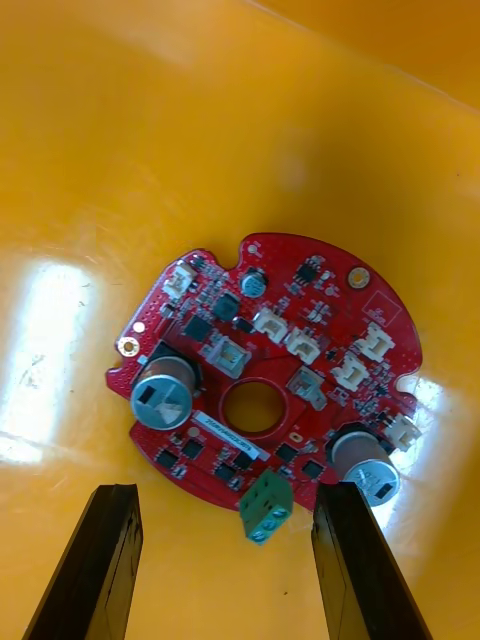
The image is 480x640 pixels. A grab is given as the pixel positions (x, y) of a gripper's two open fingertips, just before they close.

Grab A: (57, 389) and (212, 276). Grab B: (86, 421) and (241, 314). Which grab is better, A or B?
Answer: B

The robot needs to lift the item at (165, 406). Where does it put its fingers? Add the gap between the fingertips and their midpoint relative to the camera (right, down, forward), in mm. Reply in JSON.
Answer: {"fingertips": [[103, 362], [230, 403]], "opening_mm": 39, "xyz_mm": [-18, 21, 114]}

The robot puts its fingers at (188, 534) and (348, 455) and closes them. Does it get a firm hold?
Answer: No

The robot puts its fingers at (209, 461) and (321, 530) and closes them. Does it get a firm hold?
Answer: Yes

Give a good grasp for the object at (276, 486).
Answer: [[228, 468], [300, 523]]

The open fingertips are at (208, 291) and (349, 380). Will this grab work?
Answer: No

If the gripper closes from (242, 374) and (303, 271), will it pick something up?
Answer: Yes

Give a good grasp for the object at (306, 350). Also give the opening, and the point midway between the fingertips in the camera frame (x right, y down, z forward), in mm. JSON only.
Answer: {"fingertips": [[255, 371], [316, 291]], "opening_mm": 29, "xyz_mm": [16, 6, 112]}

